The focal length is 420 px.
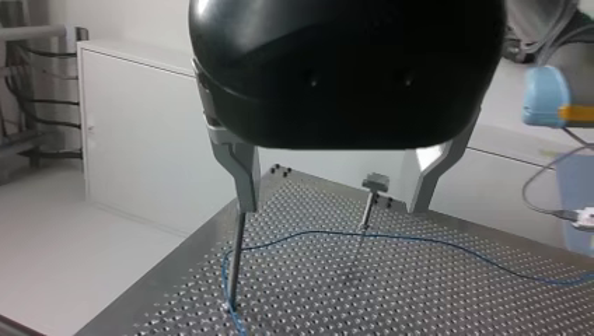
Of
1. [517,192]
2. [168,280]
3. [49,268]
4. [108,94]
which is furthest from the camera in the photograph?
[108,94]

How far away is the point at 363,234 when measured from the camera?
785mm

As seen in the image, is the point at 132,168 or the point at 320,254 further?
the point at 132,168

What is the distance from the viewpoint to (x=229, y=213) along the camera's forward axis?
30.40 inches

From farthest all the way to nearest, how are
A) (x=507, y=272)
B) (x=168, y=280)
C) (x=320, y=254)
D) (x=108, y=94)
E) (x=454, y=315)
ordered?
(x=108, y=94) → (x=507, y=272) → (x=320, y=254) → (x=454, y=315) → (x=168, y=280)

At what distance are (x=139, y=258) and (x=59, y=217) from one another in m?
0.442

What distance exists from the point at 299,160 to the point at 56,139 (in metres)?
1.347

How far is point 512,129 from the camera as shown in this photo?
148.0 centimetres

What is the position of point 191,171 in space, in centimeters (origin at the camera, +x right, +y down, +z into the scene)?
(-43.6, -3.9, 167.6)

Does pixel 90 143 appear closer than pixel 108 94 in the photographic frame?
No

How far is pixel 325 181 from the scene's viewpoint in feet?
3.194

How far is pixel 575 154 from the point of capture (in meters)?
1.258

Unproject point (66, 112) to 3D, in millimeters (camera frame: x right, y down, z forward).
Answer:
(-1118, -326, 2031)

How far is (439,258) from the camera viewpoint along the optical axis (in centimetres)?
76.0

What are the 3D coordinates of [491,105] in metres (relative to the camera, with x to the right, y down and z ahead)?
(0.652, -0.261, 1.473)

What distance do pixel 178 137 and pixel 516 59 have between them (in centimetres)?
119.3

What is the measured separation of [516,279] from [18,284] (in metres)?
1.505

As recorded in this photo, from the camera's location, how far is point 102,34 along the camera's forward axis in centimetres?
188.0

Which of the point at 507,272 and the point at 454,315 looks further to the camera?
the point at 507,272

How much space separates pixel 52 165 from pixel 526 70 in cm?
215.0

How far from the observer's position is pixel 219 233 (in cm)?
71.2

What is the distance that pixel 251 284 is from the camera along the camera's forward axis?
0.610 m

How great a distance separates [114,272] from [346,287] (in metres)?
1.198
